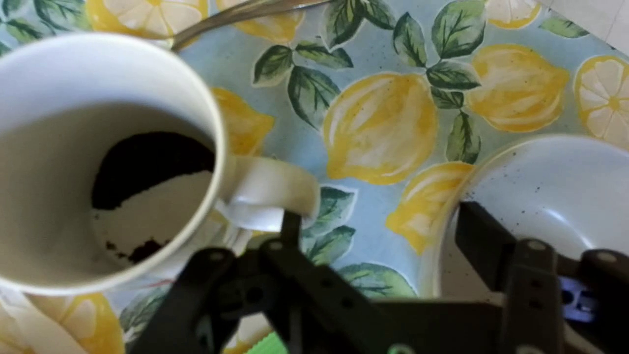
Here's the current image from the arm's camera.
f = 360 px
The white mug at [44, 83] appears at a camera distance of 12.5 cm.
The small white bowl at [555, 171] and the spot at pixel [199, 107] are 17.8 cm apart.
Out of the spot at pixel [185, 65] and the small white bowl at [555, 171], the one further from the camera is the small white bowl at [555, 171].
Between the spot at pixel [85, 263] and the spot at pixel [553, 175], the greater distance from the camera belongs to the spot at pixel [553, 175].
